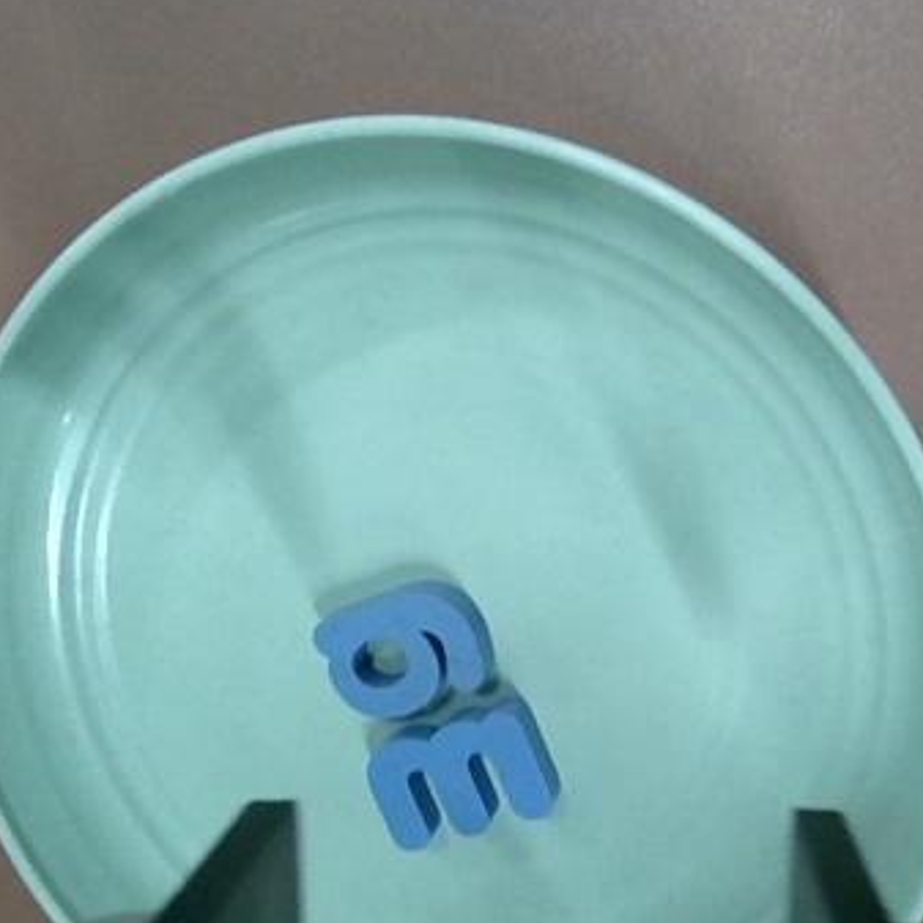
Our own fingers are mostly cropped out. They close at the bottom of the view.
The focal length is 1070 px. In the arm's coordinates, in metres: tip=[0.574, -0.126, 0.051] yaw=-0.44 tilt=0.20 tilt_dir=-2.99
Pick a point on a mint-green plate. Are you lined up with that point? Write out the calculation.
Mint-green plate: pixel (368, 354)
Going straight down, the gripper lands at: (602, 733)
Gap right in the image ~ -0.044 m
Gap up in the image ~ 0.078 m
Image right, in the arm's axes = (cos(yaw), sin(yaw)) = (cos(-0.44), sin(-0.44)) = (0.905, -0.426)
Image up, in the arm's axes = (-sin(yaw), cos(yaw)) = (0.426, 0.905)
Move = gap right * image right + gap up * image up = -0.044 * (0.905, -0.426) + 0.078 * (0.426, 0.905) = (-0.007, 0.089) m
New position = tip + move = (0.574, -0.126) + (-0.007, 0.089) = (0.567, -0.037) m
Length of the move = sqrt((-0.007)**2 + 0.089**2) = 0.089 m
Lined up (within 0.02 m)? 0.089 >= 0.02, so no
